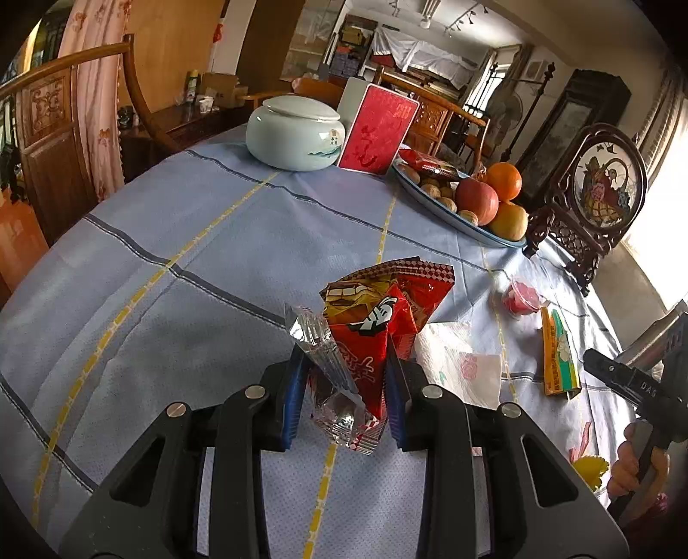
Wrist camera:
Given the red snack wrapper at column 379, row 327 and the white tissue at column 460, row 366, return the one closer to the camera.

The red snack wrapper sits closer.

Given the point at column 242, row 154 and the point at column 161, row 352, return the one closer to the camera.

The point at column 161, row 352 sits closer.

Given the point at column 280, row 143 and the point at column 535, row 445, return the one closer to the camera.

The point at column 535, row 445 sits closer.

